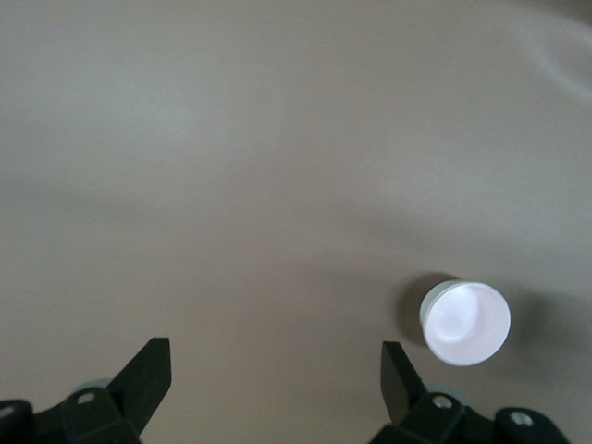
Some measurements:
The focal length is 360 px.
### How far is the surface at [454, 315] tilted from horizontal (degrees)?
5

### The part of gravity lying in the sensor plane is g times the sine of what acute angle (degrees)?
8

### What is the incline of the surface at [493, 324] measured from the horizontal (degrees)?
41

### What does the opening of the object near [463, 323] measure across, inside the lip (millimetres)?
112

